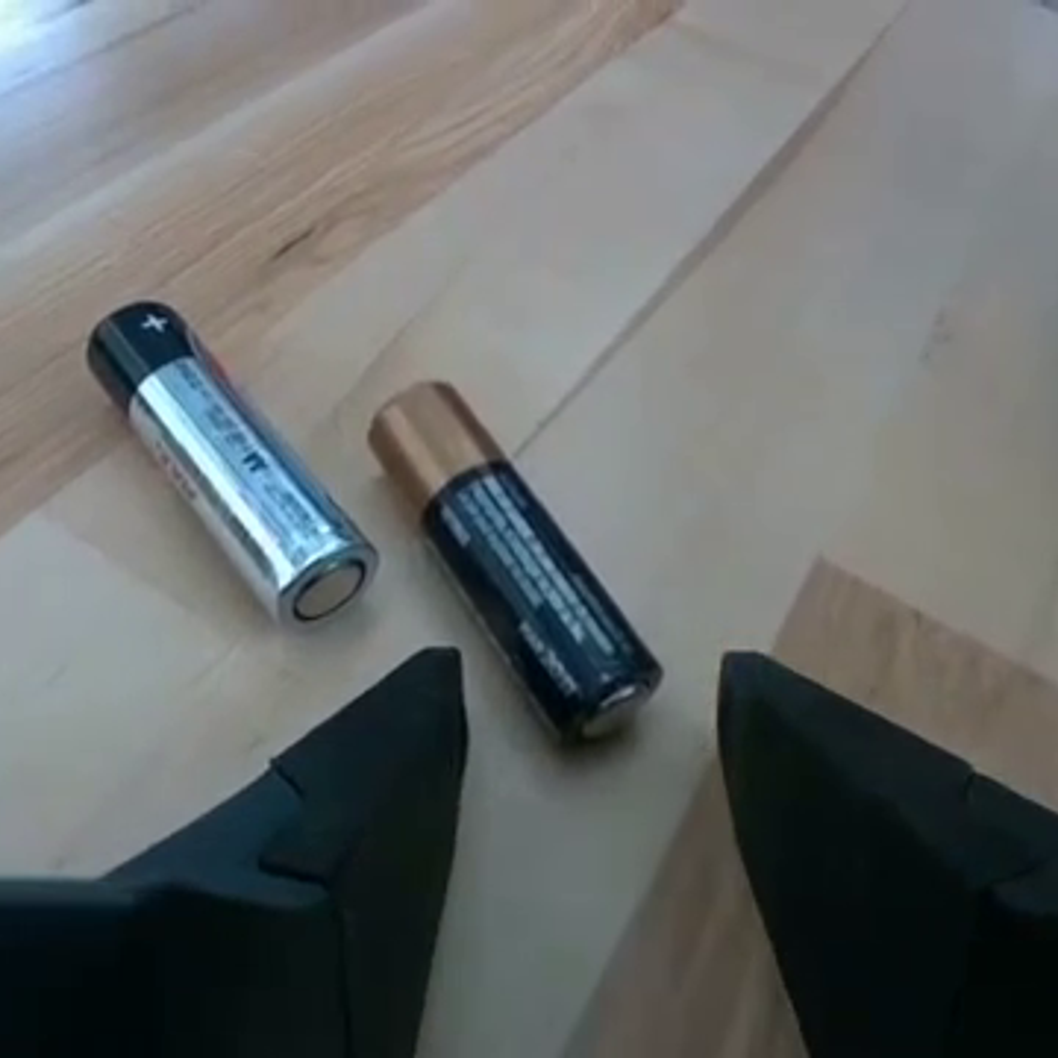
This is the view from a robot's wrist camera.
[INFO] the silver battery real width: 1.3 cm
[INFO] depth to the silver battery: 11.2 cm
